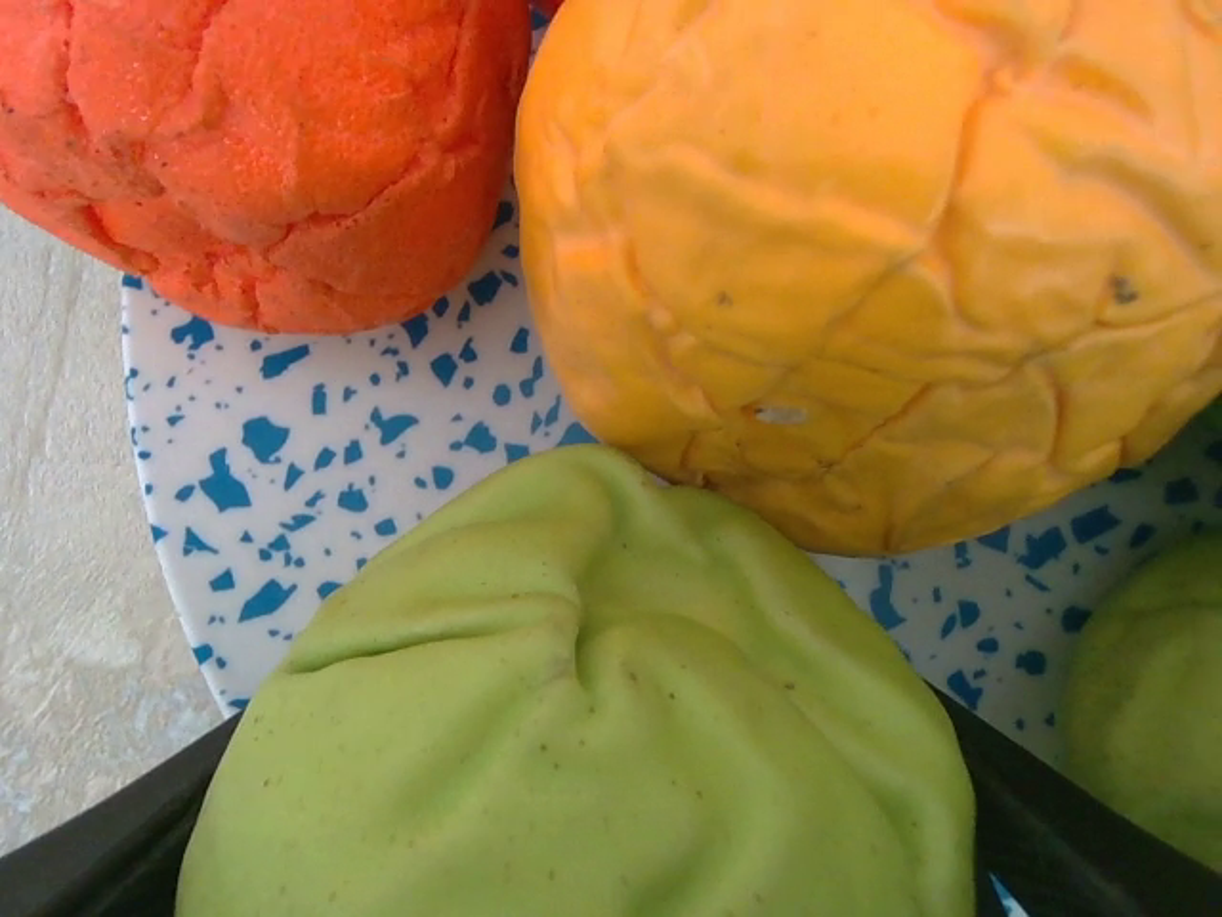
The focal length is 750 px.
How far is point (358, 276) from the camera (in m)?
0.084
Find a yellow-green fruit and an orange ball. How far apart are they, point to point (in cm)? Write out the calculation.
Yellow-green fruit: at (592, 698), depth ~ 5.9 cm
Orange ball: at (291, 161), depth ~ 6.7 cm
Difference in the image plane ~ 5.3 cm
Depth difference = 6.7 - 5.9 = 0.8 cm
Distance = sqrt(difference in the image plane**2 + depth difference**2) = sqrt(5.3**2 + 0.8**2) = 5.4 cm
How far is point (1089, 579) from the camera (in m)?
0.103
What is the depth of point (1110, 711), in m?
0.082
